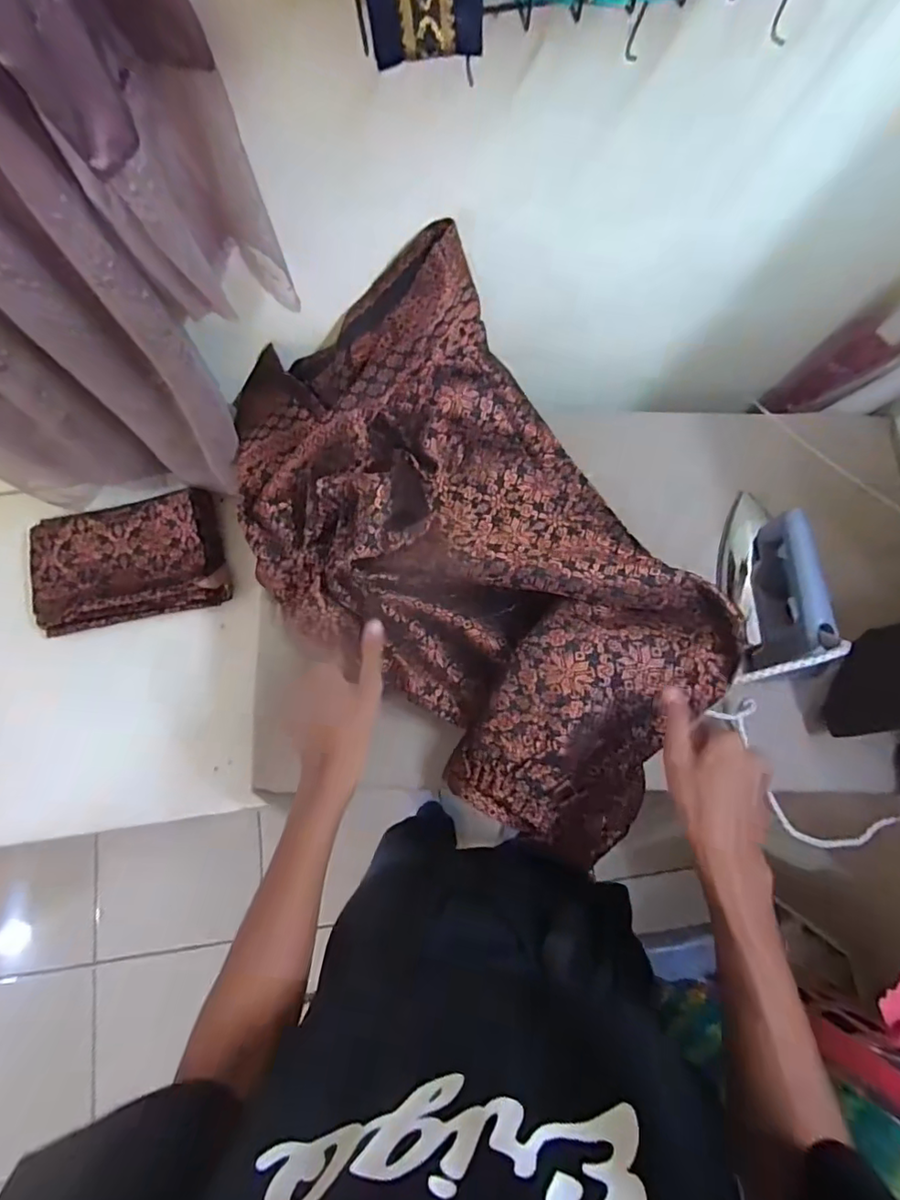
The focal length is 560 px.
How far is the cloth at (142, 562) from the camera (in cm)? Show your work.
Edges: (29, 583), (224, 543)
Real size ≈ 28.1 cm
Size in the image = √((224 - 29)² + (583 - 543)²) = 199 px
Depth = focal length × real size / size in the image = 560 × 28.1 / 199 = 79.1 cm
